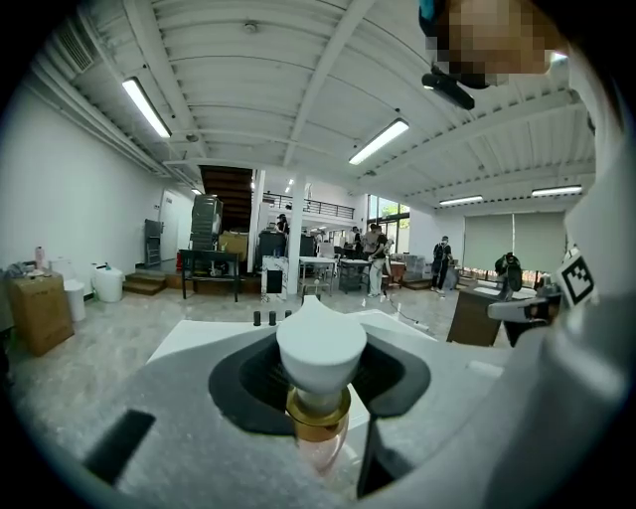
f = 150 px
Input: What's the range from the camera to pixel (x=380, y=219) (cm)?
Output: 570
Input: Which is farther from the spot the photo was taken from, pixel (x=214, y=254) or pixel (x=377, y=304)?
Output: pixel (x=377, y=304)
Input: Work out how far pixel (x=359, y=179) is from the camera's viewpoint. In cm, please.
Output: 356
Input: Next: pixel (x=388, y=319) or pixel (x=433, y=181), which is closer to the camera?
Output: pixel (x=388, y=319)
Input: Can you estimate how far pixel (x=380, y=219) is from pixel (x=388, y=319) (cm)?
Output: 533
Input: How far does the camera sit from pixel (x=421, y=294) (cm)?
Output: 351
